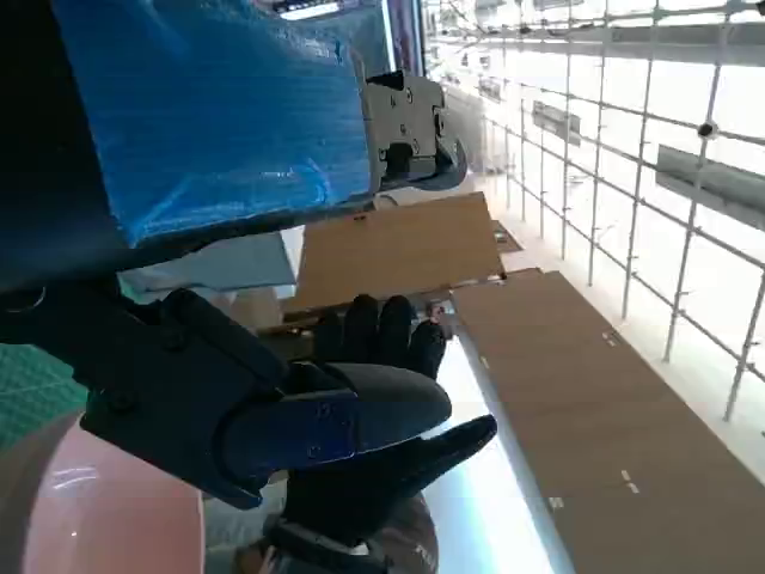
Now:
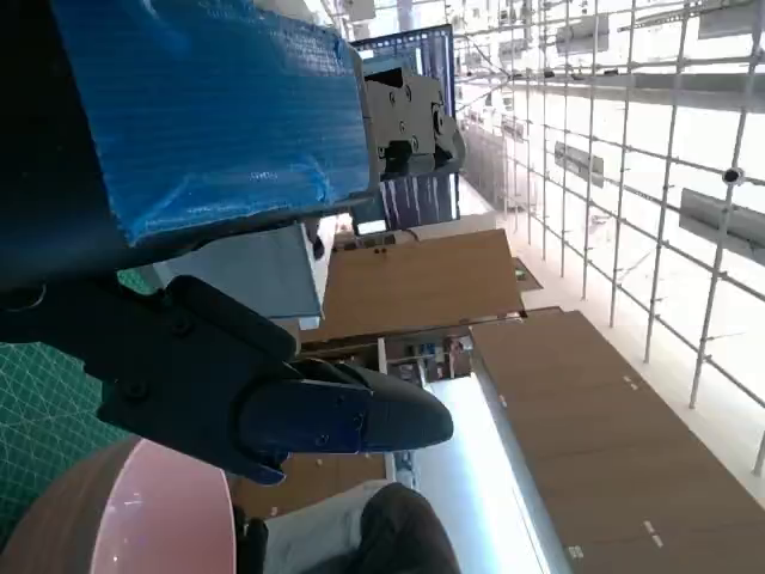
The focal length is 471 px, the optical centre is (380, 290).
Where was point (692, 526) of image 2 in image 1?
[665, 472]
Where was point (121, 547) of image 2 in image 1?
[79, 523]
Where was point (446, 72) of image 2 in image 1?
[414, 26]
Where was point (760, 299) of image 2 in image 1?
[732, 252]
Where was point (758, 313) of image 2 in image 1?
[730, 267]
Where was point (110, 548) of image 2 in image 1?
[68, 523]
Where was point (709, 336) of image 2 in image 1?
[683, 291]
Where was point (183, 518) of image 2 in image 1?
[145, 491]
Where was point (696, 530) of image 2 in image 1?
[669, 475]
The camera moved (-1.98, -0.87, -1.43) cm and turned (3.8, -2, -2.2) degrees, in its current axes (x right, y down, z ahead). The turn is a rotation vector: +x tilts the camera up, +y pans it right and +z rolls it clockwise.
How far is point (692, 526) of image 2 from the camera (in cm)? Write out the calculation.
In image 1: (665, 472)
Lens distortion: small
Corrected for the turn = (665, 472) rotated by (-3.8, 2, 2.2) degrees = (689, 525)
Disparity in x = 689 - 692 = -3 px, too small to triangulate
Depth ≈ 181.2 cm
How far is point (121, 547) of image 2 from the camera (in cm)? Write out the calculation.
In image 1: (79, 523)
Lens distortion: small
Corrected for the turn = (79, 523) rotated by (-3.8, 2, 2.2) degrees = (82, 546)
Disparity in x = 82 - 121 = -39 px
Pixels from centre = 82 - 380 = -298 px
Depth = (focal length · move right - pixels from centre · move ahead) / disparity = (471 · (-1.98) - (-298) · (-1.43)) / (-39) = (-932.58 - 426.14) / (-39) = -1358.72 / (-39) = 34.8 cm
